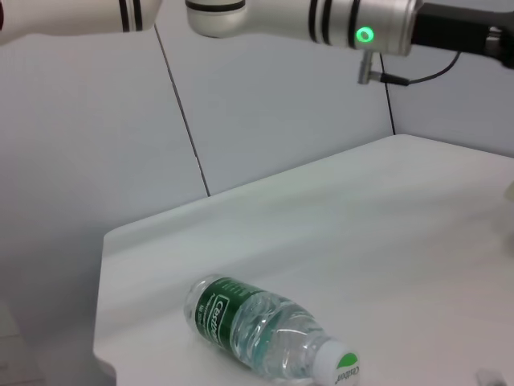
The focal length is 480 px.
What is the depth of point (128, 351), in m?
0.485
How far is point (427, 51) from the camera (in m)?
0.812
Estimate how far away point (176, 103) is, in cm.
84.9
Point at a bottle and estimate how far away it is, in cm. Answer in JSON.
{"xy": [254, 323], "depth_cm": 37.7}
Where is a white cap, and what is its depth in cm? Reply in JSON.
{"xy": [336, 363], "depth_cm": 33.1}
